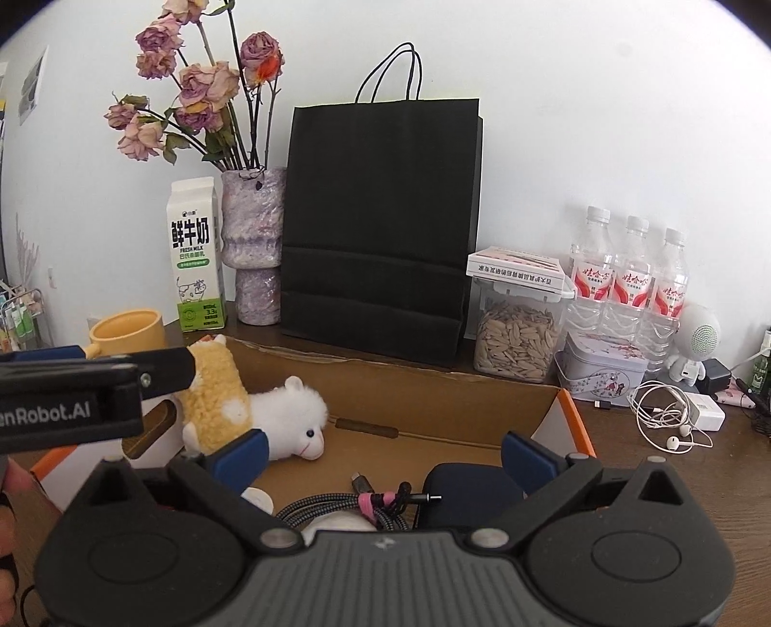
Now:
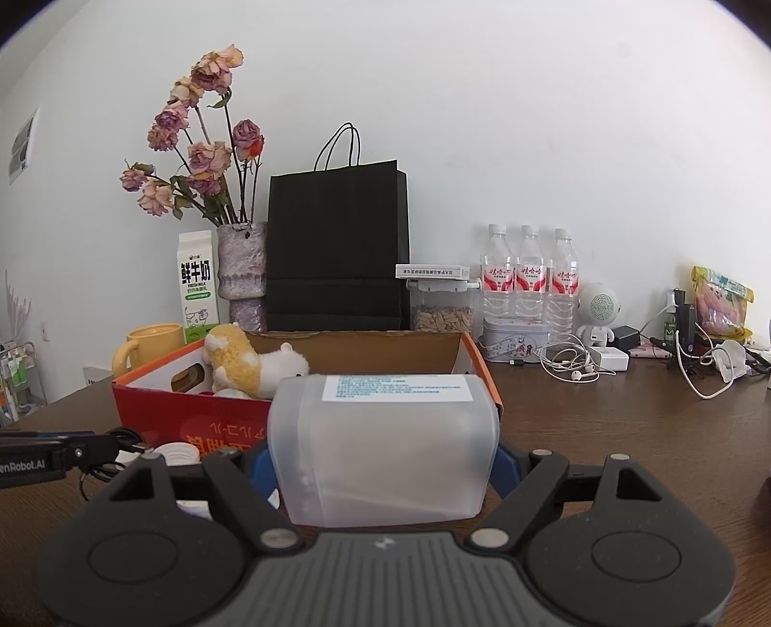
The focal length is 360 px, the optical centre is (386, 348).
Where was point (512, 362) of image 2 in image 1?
[598, 404]
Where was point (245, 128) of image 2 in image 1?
[258, 42]
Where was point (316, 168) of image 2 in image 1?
[358, 99]
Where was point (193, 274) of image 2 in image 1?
[187, 235]
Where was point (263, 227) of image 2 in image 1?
[281, 175]
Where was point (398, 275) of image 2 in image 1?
[470, 271]
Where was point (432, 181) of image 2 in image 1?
[518, 133]
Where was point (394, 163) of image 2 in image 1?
[473, 102]
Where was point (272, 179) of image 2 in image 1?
[297, 111]
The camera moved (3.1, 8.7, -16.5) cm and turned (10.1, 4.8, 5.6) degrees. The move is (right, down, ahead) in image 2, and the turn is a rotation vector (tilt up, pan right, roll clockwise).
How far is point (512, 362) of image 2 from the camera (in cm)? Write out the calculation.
Same point in image 1: (598, 404)
Lens distortion: too large to triangulate
Depth ~ 54.4 cm
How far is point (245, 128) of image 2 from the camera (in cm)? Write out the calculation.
Same point in image 1: (258, 42)
Lens distortion: too large to triangulate
Depth ~ 50.1 cm
